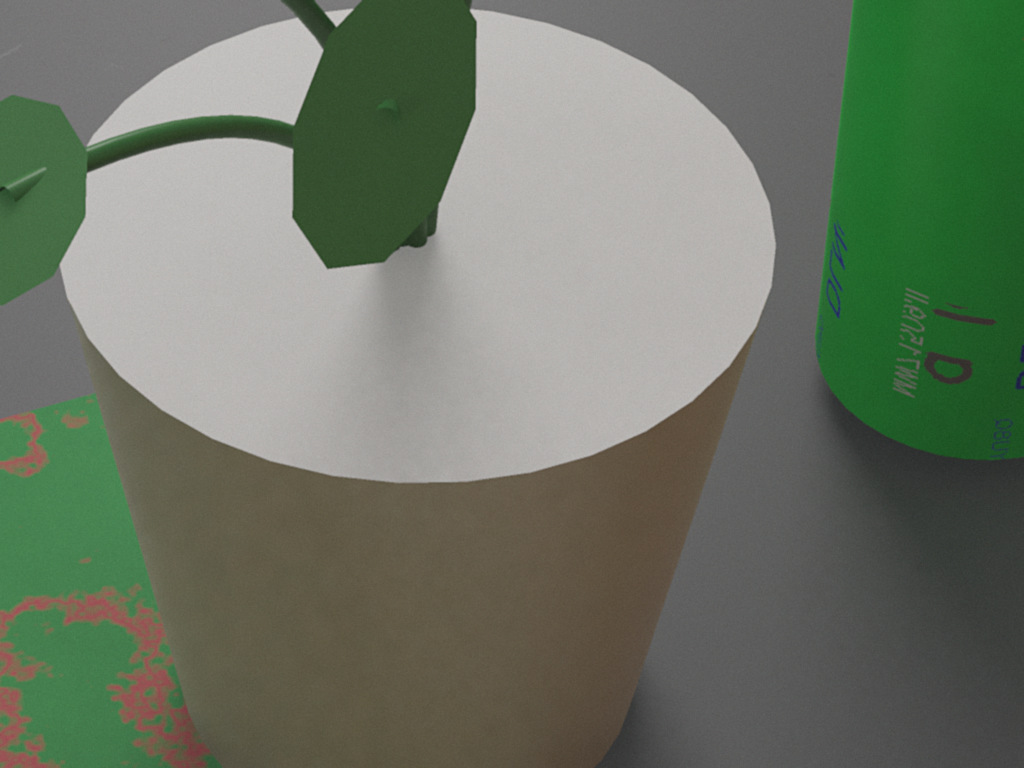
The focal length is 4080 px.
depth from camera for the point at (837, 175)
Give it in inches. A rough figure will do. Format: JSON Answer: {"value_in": 33}
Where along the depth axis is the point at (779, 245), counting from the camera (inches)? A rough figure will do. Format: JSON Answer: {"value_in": 35}
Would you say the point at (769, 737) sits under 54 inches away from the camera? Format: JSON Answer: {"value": true}
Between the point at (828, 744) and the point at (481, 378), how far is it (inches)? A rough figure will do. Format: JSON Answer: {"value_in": 5}
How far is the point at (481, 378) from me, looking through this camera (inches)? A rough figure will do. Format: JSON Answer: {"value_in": 27}
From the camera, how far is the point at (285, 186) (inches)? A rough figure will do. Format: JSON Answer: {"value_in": 29}
